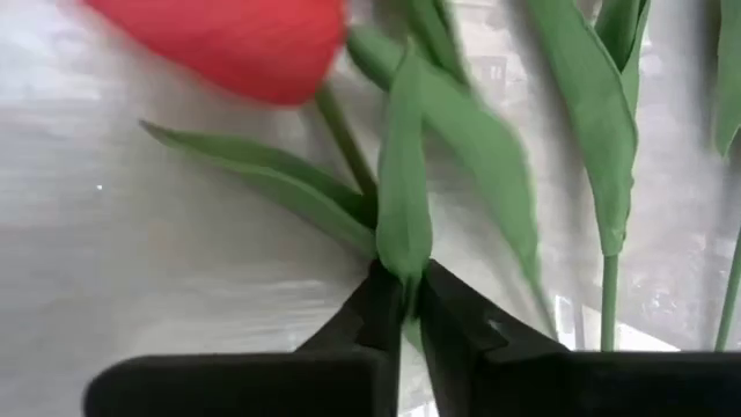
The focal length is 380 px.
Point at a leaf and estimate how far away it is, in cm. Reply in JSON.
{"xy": [286, 178], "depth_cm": 8.9}
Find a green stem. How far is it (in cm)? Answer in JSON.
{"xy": [610, 260], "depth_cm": 13.7}
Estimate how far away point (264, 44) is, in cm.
8.0
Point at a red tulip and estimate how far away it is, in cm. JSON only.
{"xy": [258, 45], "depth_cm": 7.9}
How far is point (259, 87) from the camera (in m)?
0.08
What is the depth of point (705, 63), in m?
0.14
